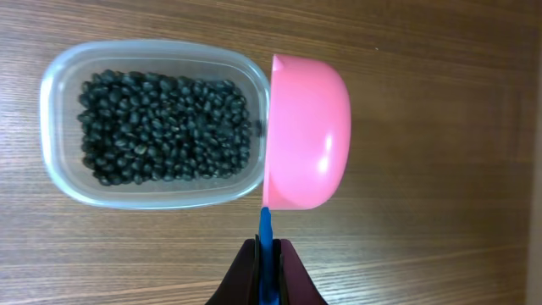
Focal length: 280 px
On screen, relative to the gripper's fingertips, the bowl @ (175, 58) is higher.
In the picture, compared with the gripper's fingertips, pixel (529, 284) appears lower.
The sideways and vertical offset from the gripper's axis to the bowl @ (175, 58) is 7.0 centimetres to the left and 4.9 centimetres up.
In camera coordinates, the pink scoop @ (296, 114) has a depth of 9.5 centimetres.
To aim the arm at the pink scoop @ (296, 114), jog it 1.0 centimetres to the right and 4.3 centimetres up.
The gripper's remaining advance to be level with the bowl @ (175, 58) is 14.4 centimetres.
